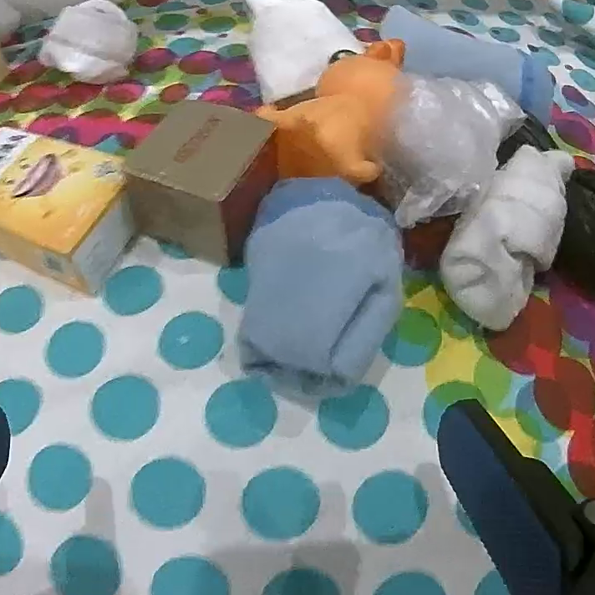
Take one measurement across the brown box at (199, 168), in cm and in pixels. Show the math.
Actual size ≈ 6.0 cm
Endpoints: (167, 243), (227, 106)
Apparent size = sqrt((227 - 167)^2 + (243 - 106)^2) = 150 px
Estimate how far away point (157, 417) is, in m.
0.172
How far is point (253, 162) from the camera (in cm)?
18.5
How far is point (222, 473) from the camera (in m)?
0.158
